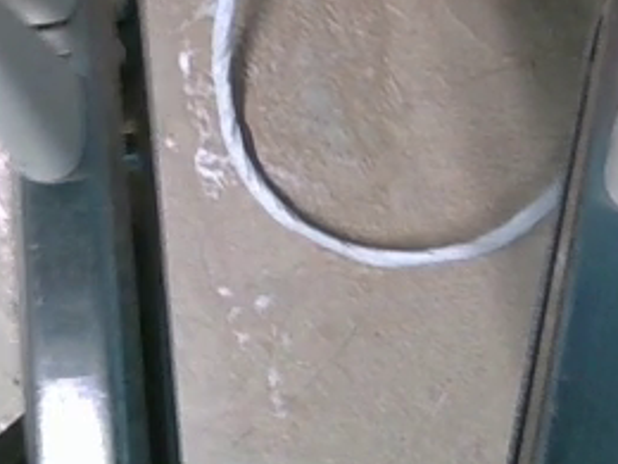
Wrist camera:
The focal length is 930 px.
how far away is the spot at pixel (336, 86) from the camera in this shot
Use meters. Tell me briefly. Answer: Roughly 0.183m from the viewpoint.
how far away is the spot at pixel (471, 10) from the camera in this shot
Use meters. Tell me briefly. Answer: Roughly 0.177m from the viewpoint.
how far away is the spot at pixel (350, 434) from the camera in this shot
Use meters. Tell me briefly. Answer: Roughly 0.195m from the viewpoint.
how far away is the spot at pixel (543, 441) from the camera in this shot
Use meters. Tell me briefly. Answer: Roughly 0.073m from the viewpoint.
